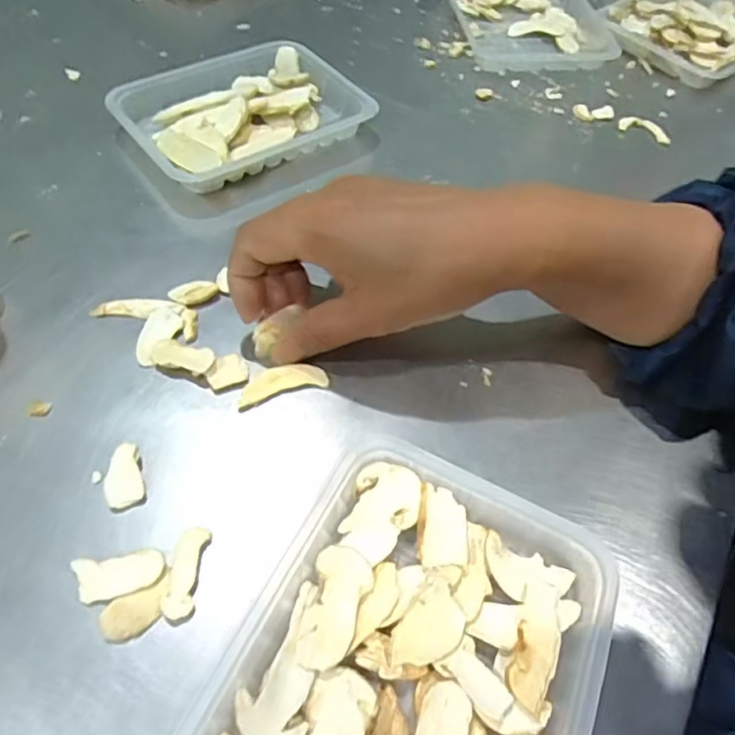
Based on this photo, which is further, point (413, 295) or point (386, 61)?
point (386, 61)

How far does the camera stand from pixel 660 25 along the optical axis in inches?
21.89

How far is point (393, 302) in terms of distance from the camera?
0.884 ft

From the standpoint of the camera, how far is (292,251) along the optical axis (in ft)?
0.88

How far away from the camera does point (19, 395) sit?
292mm

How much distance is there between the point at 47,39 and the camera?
1.619 ft

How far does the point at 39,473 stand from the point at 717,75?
611mm

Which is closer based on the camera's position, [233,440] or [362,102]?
[233,440]

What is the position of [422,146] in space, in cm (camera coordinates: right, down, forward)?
(4.2, -16.9, 44.5)

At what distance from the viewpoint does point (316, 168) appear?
421mm

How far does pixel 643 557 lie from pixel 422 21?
1.709 ft

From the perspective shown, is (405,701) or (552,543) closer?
(405,701)

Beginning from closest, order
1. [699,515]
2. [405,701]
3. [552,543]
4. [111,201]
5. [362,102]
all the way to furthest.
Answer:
[405,701]
[552,543]
[699,515]
[111,201]
[362,102]

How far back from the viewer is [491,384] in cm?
31.6

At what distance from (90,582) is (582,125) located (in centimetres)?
47.0

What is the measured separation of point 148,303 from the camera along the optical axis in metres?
0.33

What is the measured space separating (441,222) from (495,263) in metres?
0.03

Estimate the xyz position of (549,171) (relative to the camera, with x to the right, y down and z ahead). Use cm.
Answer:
(14.0, -15.0, 44.6)

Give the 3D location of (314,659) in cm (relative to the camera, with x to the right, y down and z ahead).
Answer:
(-2.0, 10.9, 21.7)

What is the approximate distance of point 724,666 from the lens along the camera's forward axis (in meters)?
0.30

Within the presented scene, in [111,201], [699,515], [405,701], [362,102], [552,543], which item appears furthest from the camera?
[362,102]

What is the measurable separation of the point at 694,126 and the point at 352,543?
46.3 cm

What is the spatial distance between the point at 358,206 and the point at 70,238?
0.21 meters
